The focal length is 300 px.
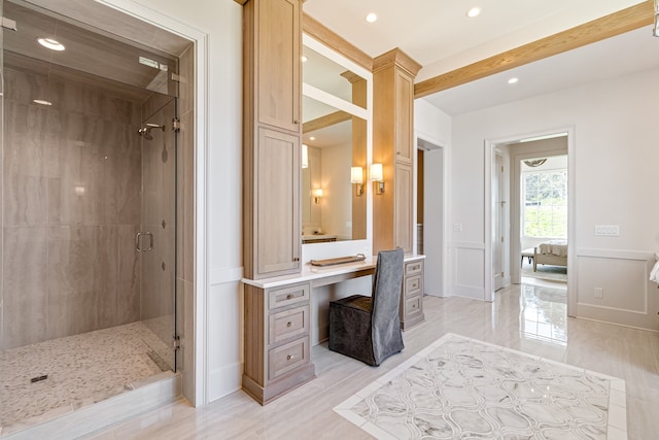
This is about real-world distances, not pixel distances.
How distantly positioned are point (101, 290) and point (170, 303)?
1.48m

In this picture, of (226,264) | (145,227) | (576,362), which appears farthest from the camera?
(145,227)

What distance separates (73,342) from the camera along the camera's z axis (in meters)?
3.07

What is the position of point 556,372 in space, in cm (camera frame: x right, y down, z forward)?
(193, 129, 255)

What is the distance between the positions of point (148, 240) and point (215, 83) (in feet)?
6.48

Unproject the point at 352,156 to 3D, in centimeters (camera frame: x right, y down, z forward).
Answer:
(28, -77, 364)

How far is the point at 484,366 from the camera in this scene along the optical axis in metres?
2.65

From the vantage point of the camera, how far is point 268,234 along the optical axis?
235 cm

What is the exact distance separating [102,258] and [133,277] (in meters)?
0.39

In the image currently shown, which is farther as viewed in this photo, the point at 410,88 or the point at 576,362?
the point at 410,88

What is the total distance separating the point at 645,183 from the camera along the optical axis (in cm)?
365

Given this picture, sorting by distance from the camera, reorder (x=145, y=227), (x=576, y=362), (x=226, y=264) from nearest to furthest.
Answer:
(x=226, y=264), (x=576, y=362), (x=145, y=227)

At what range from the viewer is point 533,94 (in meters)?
4.36

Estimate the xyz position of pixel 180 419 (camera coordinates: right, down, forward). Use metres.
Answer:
(-0.97, 1.31, 1.97)

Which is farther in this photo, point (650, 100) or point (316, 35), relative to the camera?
point (650, 100)

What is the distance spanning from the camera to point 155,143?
3029 mm

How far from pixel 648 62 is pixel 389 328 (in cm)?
423

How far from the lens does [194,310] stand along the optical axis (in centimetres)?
213

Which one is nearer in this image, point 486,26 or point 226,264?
point 226,264

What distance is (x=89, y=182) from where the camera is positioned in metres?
3.35

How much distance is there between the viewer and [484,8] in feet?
9.27

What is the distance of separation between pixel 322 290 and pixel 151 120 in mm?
2524

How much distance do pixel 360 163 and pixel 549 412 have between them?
2.79m
